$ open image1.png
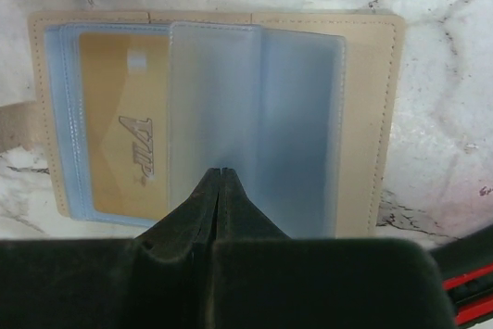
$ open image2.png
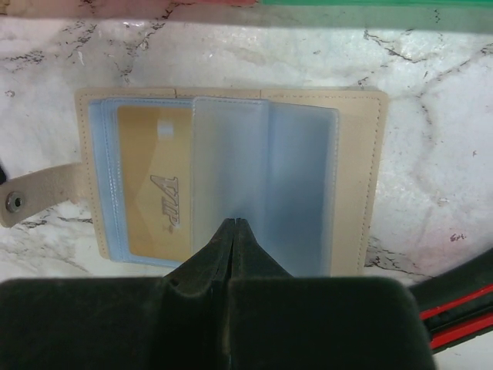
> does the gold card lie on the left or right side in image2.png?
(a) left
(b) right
(a)
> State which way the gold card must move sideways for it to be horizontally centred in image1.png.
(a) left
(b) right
(b)
